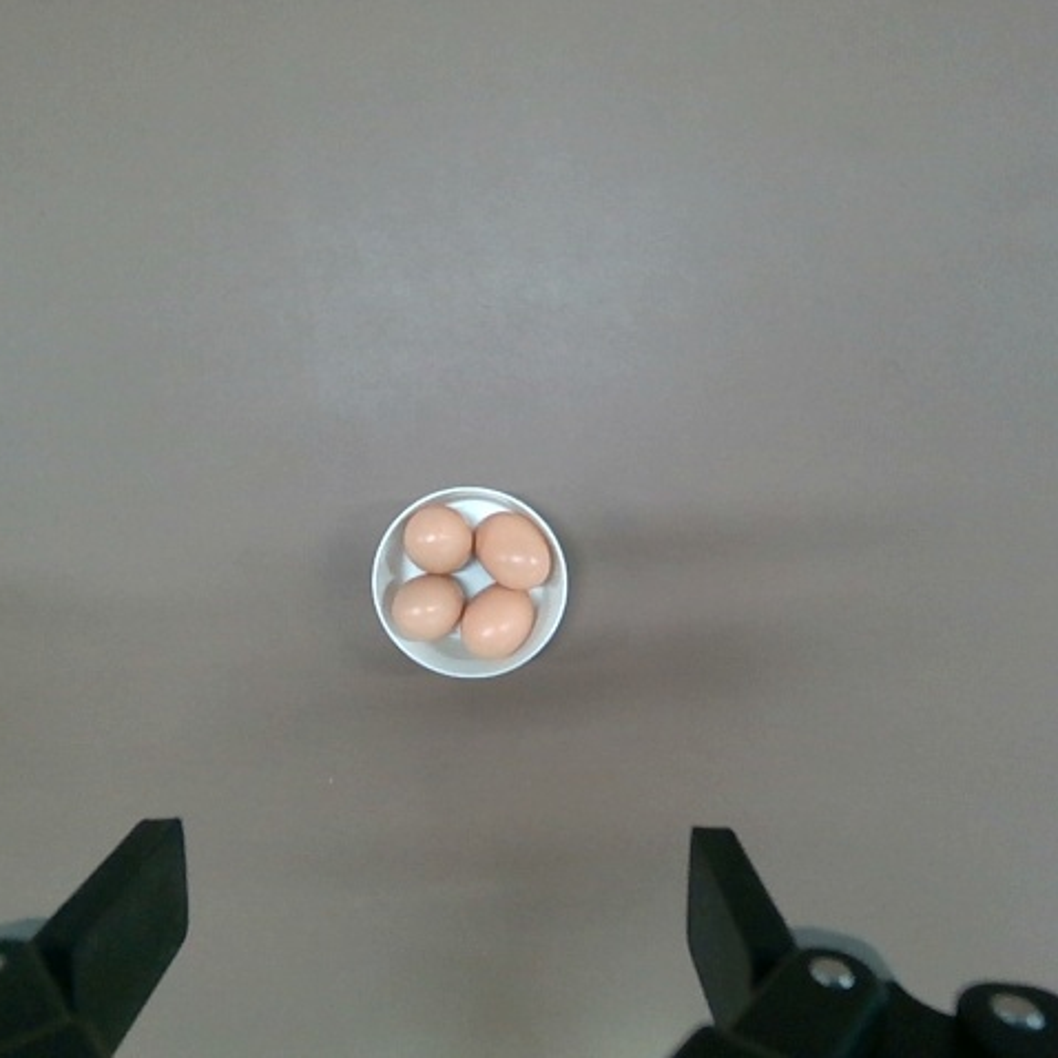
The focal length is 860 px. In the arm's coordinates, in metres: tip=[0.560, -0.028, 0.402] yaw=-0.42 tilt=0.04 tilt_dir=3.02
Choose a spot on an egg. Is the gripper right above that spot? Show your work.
Egg: pixel (512, 550)
Going straight down, the gripper lands at: (500, 553)
Offset right in the picture ≈ 0.008 m
Offset up in the picture ≈ 0.002 m
Picture right, in the arm's axes = (cos(yaw), sin(yaw)) = (cos(-0.42), sin(-0.42)) = (0.913, -0.408)
Picture up, in the arm's axes = (-sin(yaw), cos(yaw)) = (0.408, 0.913)
Move = offset right × picture right + offset up × picture up = 0.008 × (0.913, -0.408) + 0.002 × (0.408, 0.913) = (0.008, -0.001) m
New position = tip + move = (0.560, -0.028) + (0.008, -0.001) = (0.568, -0.029) m
Length of the move = √(0.008² + (-0.001)²) = 0.008 m
Lined up (within 0.02 m)? 0.008 < 0.02, so yes
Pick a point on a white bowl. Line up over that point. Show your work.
White bowl: pixel (479, 503)
Going straight down, the gripper lands at: (500, 553)
Offset right in the picture ≈ -0.014 m
Offset up in the picture ≈ 0.027 m
Picture right, in the arm's axes = (cos(yaw), sin(yaw)) = (cos(-0.42), sin(-0.42)) = (0.913, -0.408)
Picture up, in the arm's axes = (-sin(yaw), cos(yaw)) = (0.408, 0.913)
Move = offset right × picture right + offset up × picture up = -0.014 × (0.913, -0.408) + 0.027 × (0.408, 0.913) = (-0.002, 0.030) m
New position = tip + move = (0.560, -0.028) + (-0.002, 0.030) = (0.558, 0.002) m
Length of the move = √((-0.002)² + 0.030²) = 0.030 m
Lined up already (within 0.02 m)? 0.030 ≥ 0.02, so no
